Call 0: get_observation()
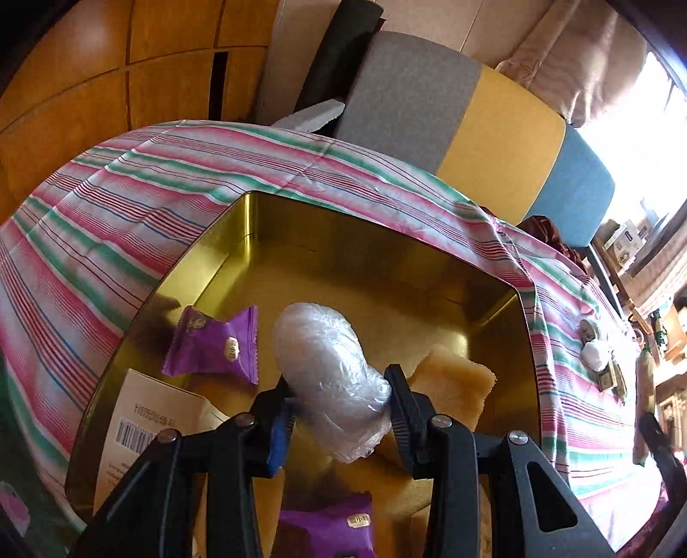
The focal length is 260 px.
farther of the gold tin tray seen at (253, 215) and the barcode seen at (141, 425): The gold tin tray
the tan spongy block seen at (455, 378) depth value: 14.8 cm
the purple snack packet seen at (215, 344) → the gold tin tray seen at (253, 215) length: 13.2 cm
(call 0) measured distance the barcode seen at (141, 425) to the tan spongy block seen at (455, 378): 17.6 cm
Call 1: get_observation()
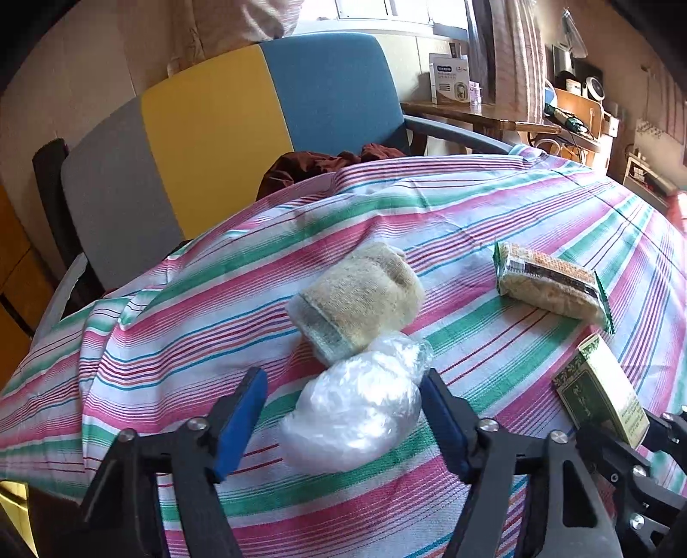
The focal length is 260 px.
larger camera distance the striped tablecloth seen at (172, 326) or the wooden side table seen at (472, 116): The wooden side table
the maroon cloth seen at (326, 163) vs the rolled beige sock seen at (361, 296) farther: The maroon cloth
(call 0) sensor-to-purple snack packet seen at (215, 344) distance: 14.4 cm
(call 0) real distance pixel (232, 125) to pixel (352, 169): 25.7 cm
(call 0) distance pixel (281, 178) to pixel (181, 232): 15.3 cm
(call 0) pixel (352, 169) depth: 36.0 cm
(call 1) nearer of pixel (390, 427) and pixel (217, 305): Pixel (390, 427)
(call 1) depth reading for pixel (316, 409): 9.0 cm
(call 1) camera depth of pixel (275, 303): 18.2 cm
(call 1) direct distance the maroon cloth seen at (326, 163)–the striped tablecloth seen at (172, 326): 37.6 cm
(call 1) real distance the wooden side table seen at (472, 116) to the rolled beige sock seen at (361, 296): 86.1 cm
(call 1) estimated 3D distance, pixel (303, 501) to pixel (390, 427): 5.7 cm
